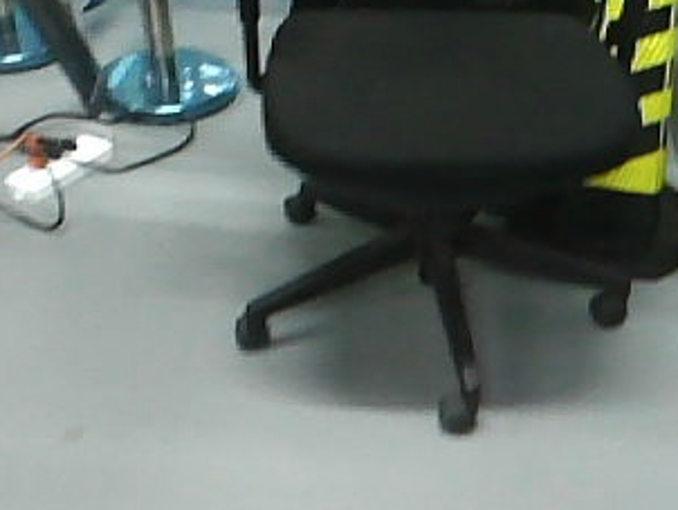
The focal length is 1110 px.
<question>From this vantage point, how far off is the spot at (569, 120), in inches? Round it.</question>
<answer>approx. 55 in</answer>
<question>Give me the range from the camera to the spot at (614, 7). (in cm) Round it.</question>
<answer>approx. 171 cm</answer>
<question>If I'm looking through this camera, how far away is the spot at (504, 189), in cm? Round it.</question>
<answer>approx. 138 cm</answer>
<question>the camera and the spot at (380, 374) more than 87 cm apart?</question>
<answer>yes</answer>
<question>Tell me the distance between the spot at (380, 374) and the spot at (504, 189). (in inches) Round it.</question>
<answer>approx. 16 in</answer>
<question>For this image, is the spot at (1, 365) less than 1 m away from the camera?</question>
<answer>no</answer>
